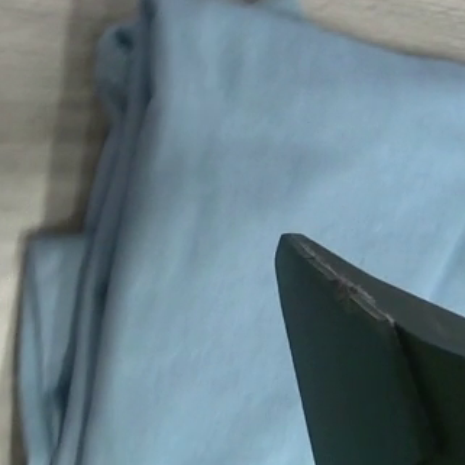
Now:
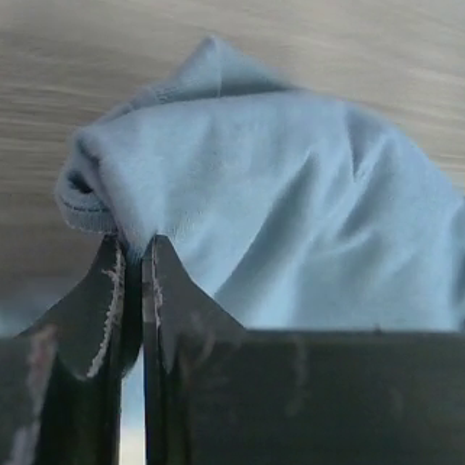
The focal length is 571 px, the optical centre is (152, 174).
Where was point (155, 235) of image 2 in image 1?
moved
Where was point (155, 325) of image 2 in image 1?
on the gripper
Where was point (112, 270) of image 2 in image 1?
on the gripper
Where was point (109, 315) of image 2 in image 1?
on the gripper
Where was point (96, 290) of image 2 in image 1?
on the gripper
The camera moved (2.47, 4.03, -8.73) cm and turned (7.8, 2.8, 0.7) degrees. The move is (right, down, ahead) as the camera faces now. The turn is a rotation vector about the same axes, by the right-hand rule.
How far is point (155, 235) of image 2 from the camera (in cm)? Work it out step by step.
Same point in image 1: it moved, so can't triangulate
Depth ≈ 14.0 cm
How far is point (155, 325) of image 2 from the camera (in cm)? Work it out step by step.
Same point in image 1: it moves with the camera, so can't triangulate
Depth ≈ 8.6 cm
